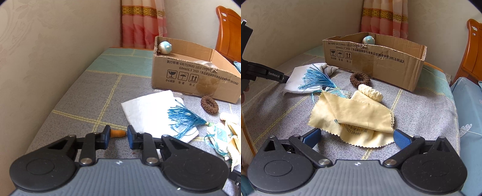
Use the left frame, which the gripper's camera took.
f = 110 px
How much farther from the viewer is the cardboard box at 194,78 than the spot at pixel 169,112?
=> 2.7 cm
In this picture, how far from the camera is the wall at 45,60?
=> 18.7 cm
Estimate the camera's range to the spot at pixel 61,17.
=> 18.8 cm
How far back from the lens is the brown scrunchie at 209,103?
=> 18.8 cm
